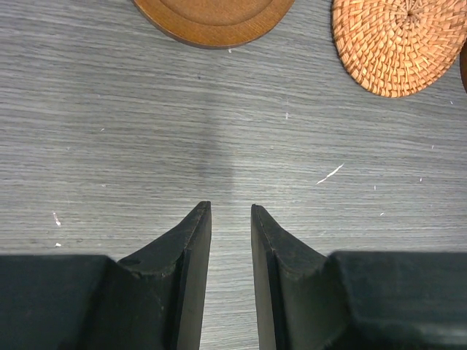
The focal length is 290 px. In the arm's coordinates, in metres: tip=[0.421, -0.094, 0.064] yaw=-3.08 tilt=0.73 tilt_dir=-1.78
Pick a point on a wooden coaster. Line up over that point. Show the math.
Wooden coaster: pixel (205, 23)
Going straight down, the gripper lands at: (214, 188)
Error right in the picture ~ -0.008 m
Error up in the picture ~ 0.099 m
Picture right, in the arm's axes = (cos(yaw), sin(yaw)) = (cos(-3.08), sin(-3.08)) = (-0.998, -0.062)
Picture up, in the arm's axes = (-sin(yaw), cos(yaw)) = (0.062, -0.998)
Move = error right * picture right + error up * picture up = -0.008 * (-0.998, -0.062) + 0.099 * (0.062, -0.998) = (0.014, -0.098) m
Target = tip + move = (0.421, -0.094) + (0.014, -0.098) = (0.435, -0.192) m
Distance to move = sqrt(0.014**2 + (-0.098)**2) = 0.099 m
Lined up already (within 0.02 m)? 0.099 >= 0.02, so no
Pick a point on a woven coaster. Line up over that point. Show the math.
Woven coaster: pixel (396, 45)
Going straight down, the gripper lands at: (214, 188)
Error right in the picture ~ 0.123 m
Error up in the picture ~ 0.098 m
Picture right, in the arm's axes = (cos(yaw), sin(yaw)) = (cos(-3.08), sin(-3.08)) = (-0.998, -0.062)
Picture up, in the arm's axes = (-sin(yaw), cos(yaw)) = (0.062, -0.998)
Move = error right * picture right + error up * picture up = 0.123 * (-0.998, -0.062) + 0.098 * (0.062, -0.998) = (-0.117, -0.105) m
Target = tip + move = (0.421, -0.094) + (-0.117, -0.105) = (0.304, -0.199) m
Distance to move = sqrt((-0.117)**2 + (-0.105)**2) = 0.157 m
Lined up already (within 0.02 m)? 0.157 >= 0.02, so no
